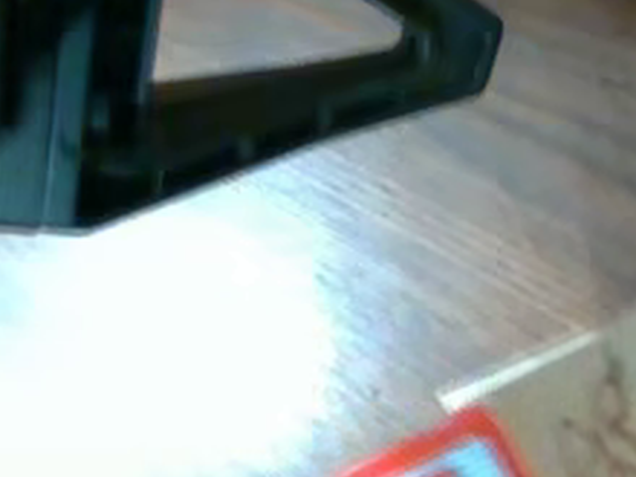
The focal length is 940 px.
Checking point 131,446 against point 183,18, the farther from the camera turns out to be point 131,446.
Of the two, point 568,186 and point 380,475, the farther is point 568,186.
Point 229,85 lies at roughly 16.5 cm from the camera.
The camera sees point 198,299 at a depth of 26.3 cm.
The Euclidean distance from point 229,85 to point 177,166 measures 2.3 cm.
